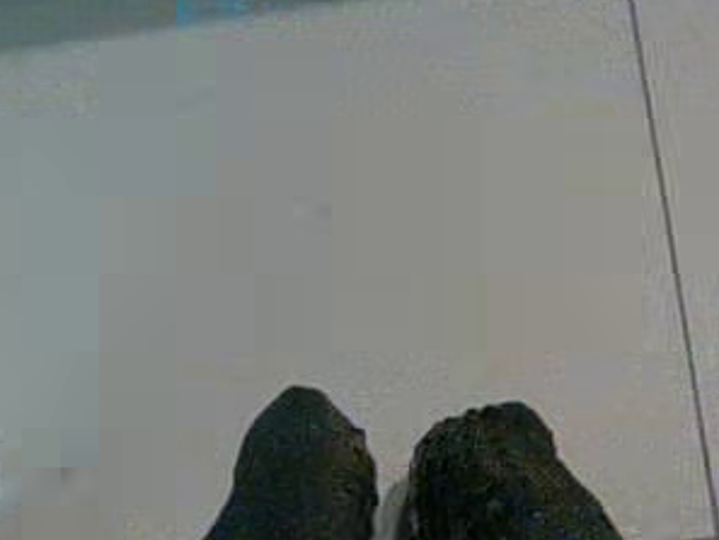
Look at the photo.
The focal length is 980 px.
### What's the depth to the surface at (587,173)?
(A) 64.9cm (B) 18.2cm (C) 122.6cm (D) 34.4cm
(A) 64.9cm

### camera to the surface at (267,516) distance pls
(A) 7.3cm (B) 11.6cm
(A) 7.3cm

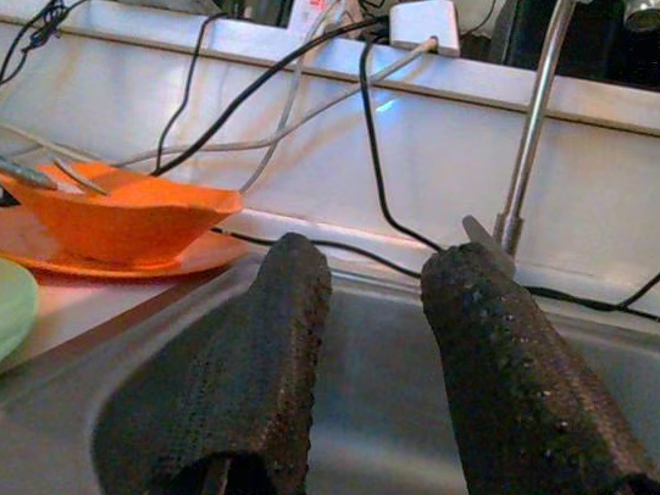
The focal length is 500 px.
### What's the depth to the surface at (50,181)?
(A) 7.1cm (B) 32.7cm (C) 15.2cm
(B) 32.7cm

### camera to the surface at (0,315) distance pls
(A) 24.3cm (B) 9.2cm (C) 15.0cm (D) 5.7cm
(A) 24.3cm

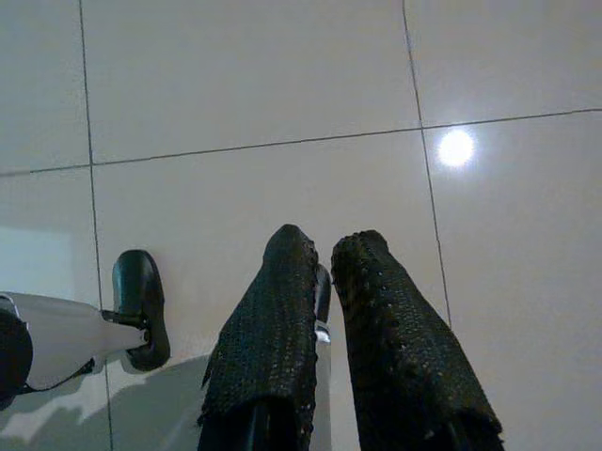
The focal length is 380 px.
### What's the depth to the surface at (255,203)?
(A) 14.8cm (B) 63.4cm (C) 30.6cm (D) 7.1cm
(B) 63.4cm

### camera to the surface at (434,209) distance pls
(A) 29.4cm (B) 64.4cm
(B) 64.4cm

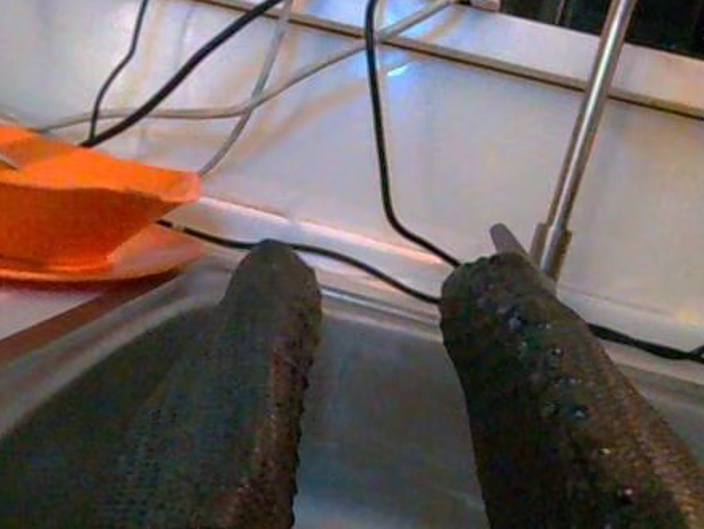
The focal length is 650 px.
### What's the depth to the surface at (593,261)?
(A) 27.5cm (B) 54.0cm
(B) 54.0cm

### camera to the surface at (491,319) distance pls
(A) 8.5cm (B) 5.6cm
(A) 8.5cm

